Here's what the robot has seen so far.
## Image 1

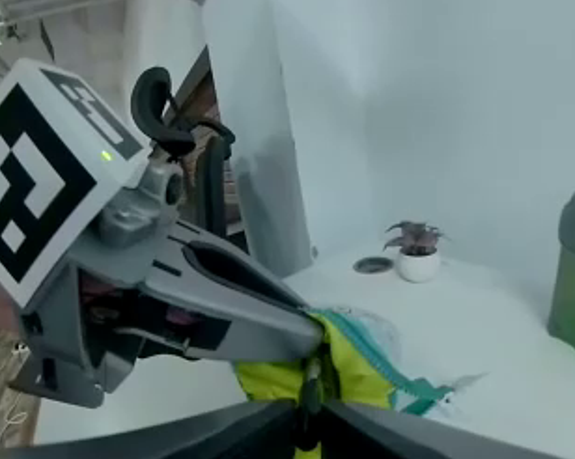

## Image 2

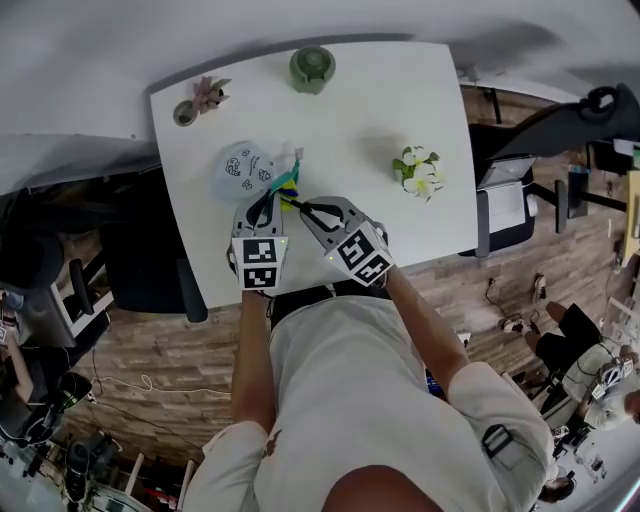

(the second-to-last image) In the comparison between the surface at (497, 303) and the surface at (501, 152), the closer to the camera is the surface at (497, 303).
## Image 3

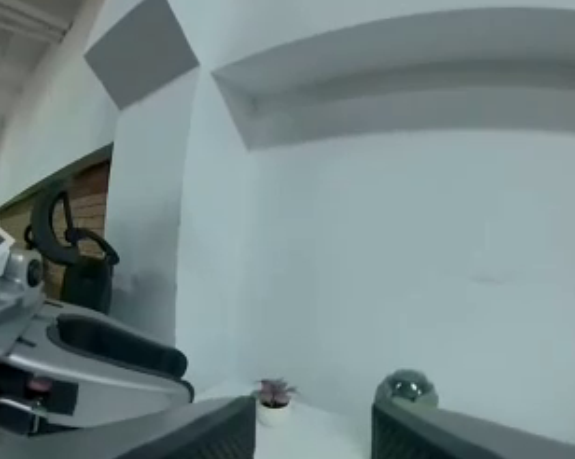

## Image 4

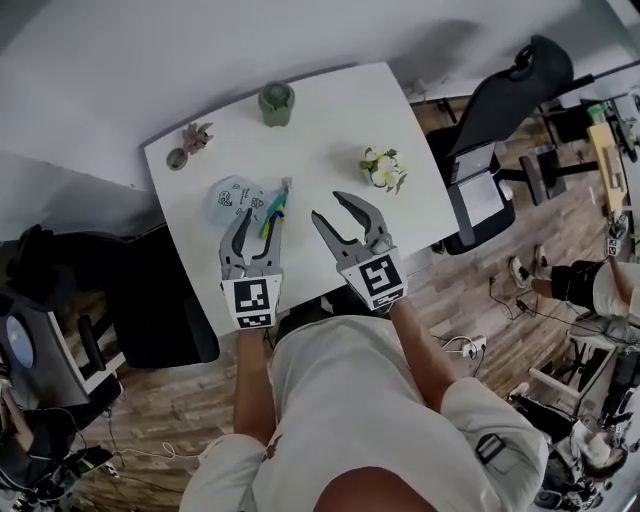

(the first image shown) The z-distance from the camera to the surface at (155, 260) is 12.1 cm.
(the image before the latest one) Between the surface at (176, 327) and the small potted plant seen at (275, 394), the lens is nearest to the small potted plant seen at (275, 394).
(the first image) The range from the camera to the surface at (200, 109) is 157.3 cm.
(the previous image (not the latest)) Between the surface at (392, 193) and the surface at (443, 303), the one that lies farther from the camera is the surface at (392, 193).
